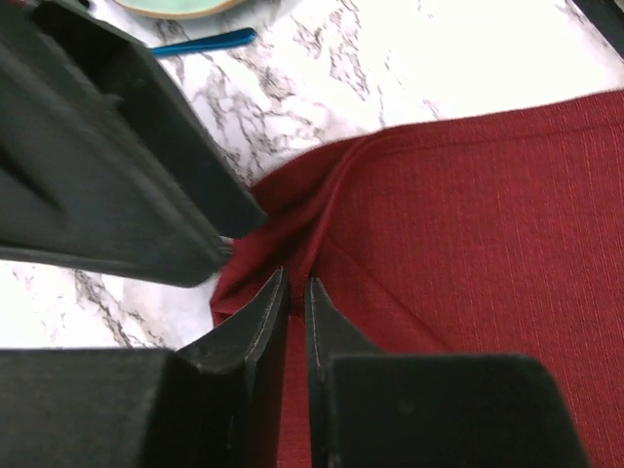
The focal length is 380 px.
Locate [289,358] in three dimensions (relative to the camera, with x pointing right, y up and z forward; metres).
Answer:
(-0.013, -0.062, 0.198)

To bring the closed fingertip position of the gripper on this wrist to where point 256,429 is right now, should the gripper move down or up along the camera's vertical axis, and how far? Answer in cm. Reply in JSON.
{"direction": "down", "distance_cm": 2.0}

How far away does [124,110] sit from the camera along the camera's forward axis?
136 mm

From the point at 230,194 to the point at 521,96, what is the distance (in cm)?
15.8

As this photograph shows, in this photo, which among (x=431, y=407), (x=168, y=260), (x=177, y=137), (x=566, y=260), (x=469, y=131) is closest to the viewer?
(x=431, y=407)

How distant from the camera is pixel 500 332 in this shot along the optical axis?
0.175 metres

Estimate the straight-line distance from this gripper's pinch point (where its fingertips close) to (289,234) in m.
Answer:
0.058

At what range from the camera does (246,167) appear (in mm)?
225

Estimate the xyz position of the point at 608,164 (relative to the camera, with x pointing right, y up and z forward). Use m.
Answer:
(0.137, 0.035, 0.176)

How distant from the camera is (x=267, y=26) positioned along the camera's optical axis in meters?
0.238

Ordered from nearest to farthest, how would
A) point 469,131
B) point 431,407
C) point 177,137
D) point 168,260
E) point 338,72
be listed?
1. point 431,407
2. point 168,260
3. point 177,137
4. point 469,131
5. point 338,72

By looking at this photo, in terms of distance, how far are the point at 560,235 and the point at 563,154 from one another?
0.039 meters

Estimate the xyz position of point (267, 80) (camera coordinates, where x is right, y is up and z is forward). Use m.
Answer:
(-0.029, 0.096, 0.231)

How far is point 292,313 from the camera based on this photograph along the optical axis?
200mm

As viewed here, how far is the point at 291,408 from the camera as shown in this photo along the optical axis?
7.62 inches

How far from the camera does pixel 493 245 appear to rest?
18.2 cm

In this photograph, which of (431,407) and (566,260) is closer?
(431,407)

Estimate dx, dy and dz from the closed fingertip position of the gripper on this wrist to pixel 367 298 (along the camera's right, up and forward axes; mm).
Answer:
(33, -11, 42)

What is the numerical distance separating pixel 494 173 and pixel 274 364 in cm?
14.7

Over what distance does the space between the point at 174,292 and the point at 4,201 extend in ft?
0.477

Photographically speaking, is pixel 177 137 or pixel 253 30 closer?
pixel 177 137

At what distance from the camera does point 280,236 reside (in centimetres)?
20.3

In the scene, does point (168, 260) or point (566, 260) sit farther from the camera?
point (566, 260)

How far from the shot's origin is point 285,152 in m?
0.221

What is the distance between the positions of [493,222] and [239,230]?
0.401 ft

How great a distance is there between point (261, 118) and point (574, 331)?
194 millimetres

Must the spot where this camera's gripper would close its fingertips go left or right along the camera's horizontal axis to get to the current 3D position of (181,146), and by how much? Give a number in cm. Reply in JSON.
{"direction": "left", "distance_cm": 4.1}
